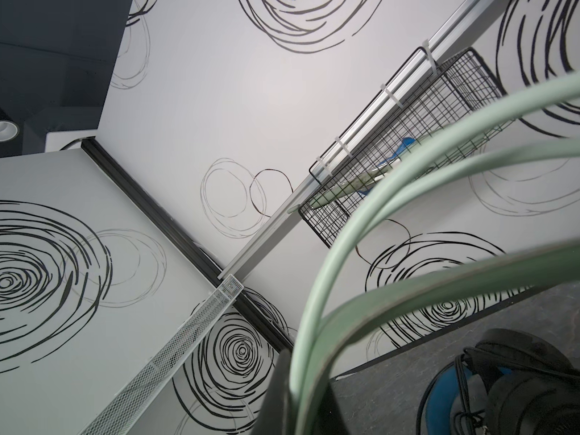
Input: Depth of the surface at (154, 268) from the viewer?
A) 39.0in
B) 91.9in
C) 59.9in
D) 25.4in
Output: D) 25.4in
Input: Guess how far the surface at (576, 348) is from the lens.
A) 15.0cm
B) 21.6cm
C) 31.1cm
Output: C) 31.1cm
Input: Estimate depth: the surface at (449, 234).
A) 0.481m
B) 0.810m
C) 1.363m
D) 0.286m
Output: A) 0.481m
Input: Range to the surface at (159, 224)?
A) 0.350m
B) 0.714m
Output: B) 0.714m
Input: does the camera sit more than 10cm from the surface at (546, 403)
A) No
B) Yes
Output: B) Yes
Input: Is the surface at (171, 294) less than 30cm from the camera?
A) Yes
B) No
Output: B) No
